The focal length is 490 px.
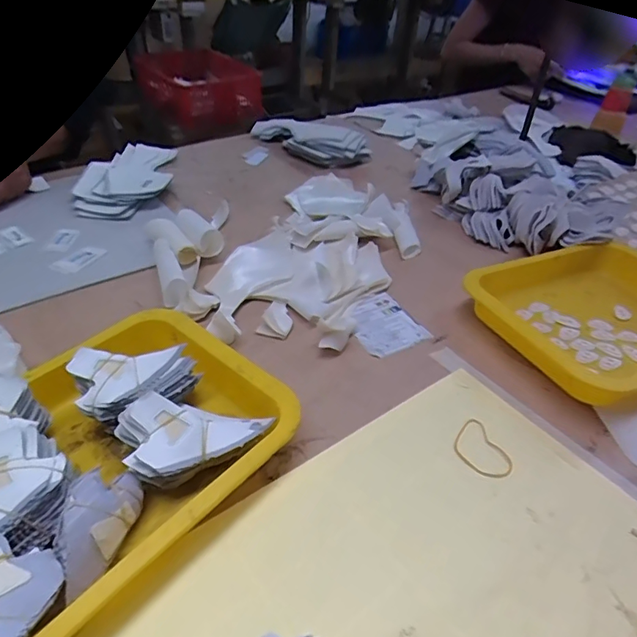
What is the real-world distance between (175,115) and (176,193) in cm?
152.1

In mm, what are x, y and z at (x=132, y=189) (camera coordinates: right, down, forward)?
(-256, -179, 681)

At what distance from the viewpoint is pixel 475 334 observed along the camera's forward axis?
51.7cm

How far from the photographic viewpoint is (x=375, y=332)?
0.507 m

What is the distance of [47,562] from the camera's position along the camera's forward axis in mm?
280

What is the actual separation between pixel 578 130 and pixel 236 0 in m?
1.858

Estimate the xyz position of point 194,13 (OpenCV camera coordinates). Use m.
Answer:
(-0.555, -1.367, 2.210)

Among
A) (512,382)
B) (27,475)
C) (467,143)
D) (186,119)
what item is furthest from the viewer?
(186,119)

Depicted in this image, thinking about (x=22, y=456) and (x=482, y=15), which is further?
(x=482, y=15)

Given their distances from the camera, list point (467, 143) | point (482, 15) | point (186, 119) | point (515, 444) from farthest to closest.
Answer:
point (186, 119), point (482, 15), point (467, 143), point (515, 444)

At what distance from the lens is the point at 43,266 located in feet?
1.850

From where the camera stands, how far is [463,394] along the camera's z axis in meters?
0.447

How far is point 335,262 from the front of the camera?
1.752ft

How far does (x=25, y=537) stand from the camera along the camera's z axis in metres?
0.298

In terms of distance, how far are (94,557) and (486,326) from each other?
407mm

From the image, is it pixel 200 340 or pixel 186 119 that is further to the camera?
pixel 186 119

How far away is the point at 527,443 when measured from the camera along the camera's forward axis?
16.17 inches

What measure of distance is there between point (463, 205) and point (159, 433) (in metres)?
0.518

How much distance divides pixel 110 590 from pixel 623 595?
322 mm

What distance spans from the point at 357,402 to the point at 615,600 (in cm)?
22.5

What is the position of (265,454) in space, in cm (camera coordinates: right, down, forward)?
(-3.8, 9.7, 35.0)

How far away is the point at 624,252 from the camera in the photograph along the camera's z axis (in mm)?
593
